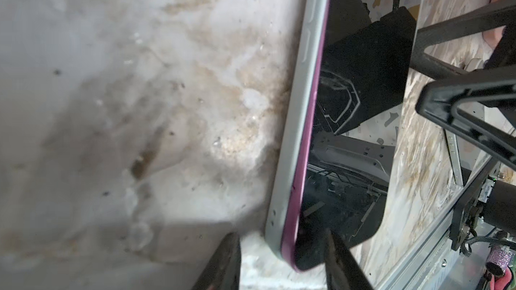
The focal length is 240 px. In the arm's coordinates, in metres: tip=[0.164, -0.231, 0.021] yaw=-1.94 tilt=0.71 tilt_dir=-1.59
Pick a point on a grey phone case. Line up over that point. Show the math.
Grey phone case: pixel (301, 92)
Going straight down, the gripper lands at: (270, 239)
Error right in the image ≈ 0.016 m
Error up in the image ≈ 0.055 m
Image right, in the arm's axes = (cos(yaw), sin(yaw)) = (cos(-1.94), sin(-1.94)) = (-0.361, -0.933)
Image up, in the arm's axes = (-sin(yaw), cos(yaw)) = (0.933, -0.361)
Move = error right × image right + error up × image up = 0.016 × (-0.361, -0.933) + 0.055 × (0.933, -0.361) = (0.046, -0.035) m
Target = tip + move = (0.164, -0.231) + (0.046, -0.035) = (0.210, -0.266) m
Distance to move = √(0.046² + (-0.035)²) = 0.058 m
Lined up already (within 0.02 m)? 0.058 ≥ 0.02, so no
